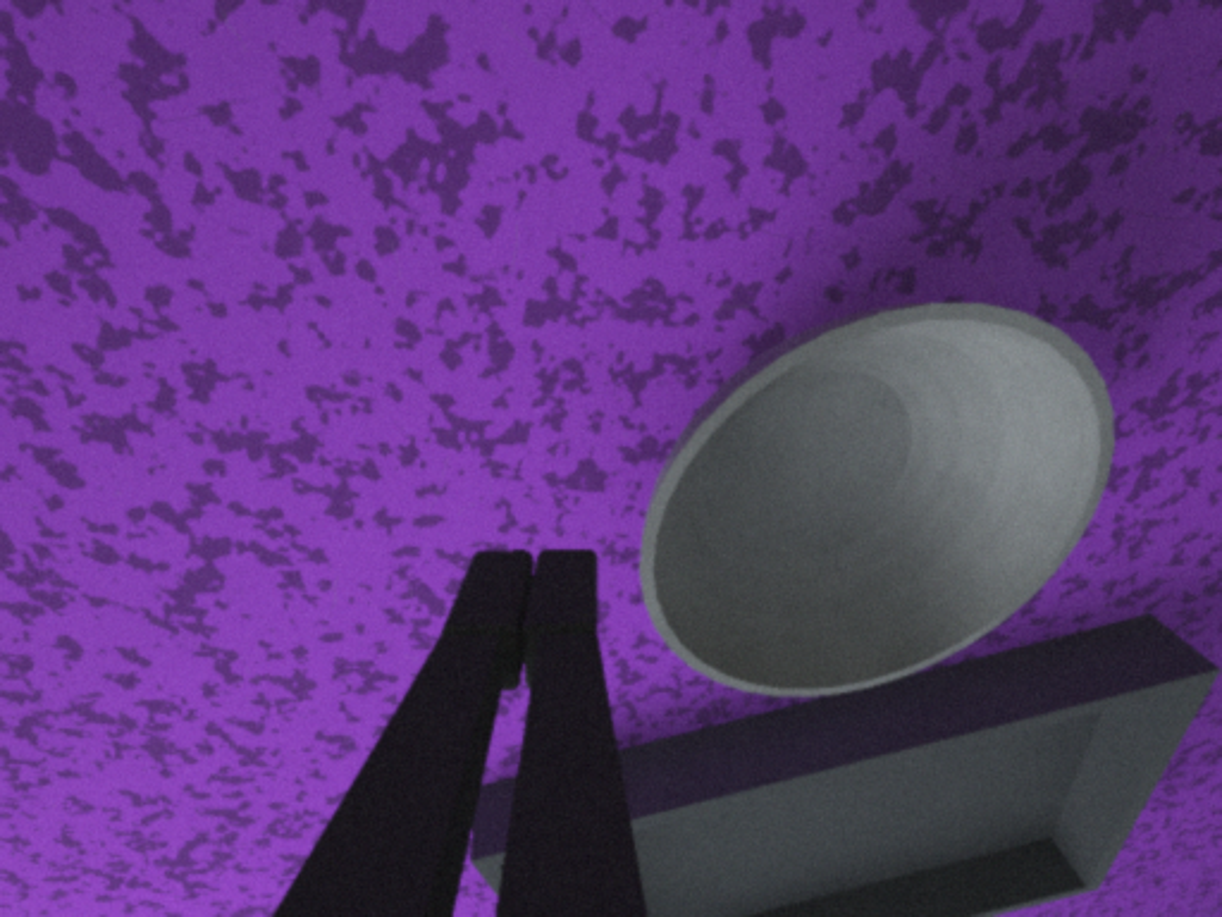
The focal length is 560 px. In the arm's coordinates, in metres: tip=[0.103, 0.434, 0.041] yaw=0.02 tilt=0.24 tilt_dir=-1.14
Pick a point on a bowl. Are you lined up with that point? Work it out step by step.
Bowl: at (874, 497)
Spot straight below the gripper: (533, 424)
Error right in the picture ~ 0.095 m
Error up in the picture ~ -0.027 m
Picture right, in the arm's axes = (cos(yaw), sin(yaw)) = (cos(0.02), sin(0.02)) = (1.000, 0.020)
Picture up, in the arm's axes = (-sin(yaw), cos(yaw)) = (-0.020, 1.000)
Move = error right * picture right + error up * picture up = 0.095 * (1.000, 0.020) + (-0.027) * (-0.020, 1.000) = (0.096, -0.025) m
Goal = tip + move = (0.103, 0.434) + (0.096, -0.025) = (0.199, 0.409) m
Distance to move = sqrt(0.096**2 + (-0.025)**2) = 0.099 m
Lined up (within 0.02 m)? 0.099 >= 0.02, so no
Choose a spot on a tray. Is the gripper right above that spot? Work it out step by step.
Tray: at (915, 813)
Spot straight below the gripper: (533, 424)
Error right in the picture ~ 0.165 m
Error up in the picture ~ -0.215 m
Picture right, in the arm's axes = (cos(yaw), sin(yaw)) = (cos(0.02), sin(0.02)) = (1.000, 0.020)
Picture up, in the arm's axes = (-sin(yaw), cos(yaw)) = (-0.020, 1.000)
Move = error right * picture right + error up * picture up = 0.165 * (1.000, 0.020) + (-0.215) * (-0.020, 1.000) = (0.169, -0.212) m
Goal = tip + move = (0.103, 0.434) + (0.169, -0.212) = (0.272, 0.222) m
Distance to move = sqrt(0.169**2 + (-0.212)**2) = 0.271 m
Lined up (within 0.02 m)? 0.271 >= 0.02, so no
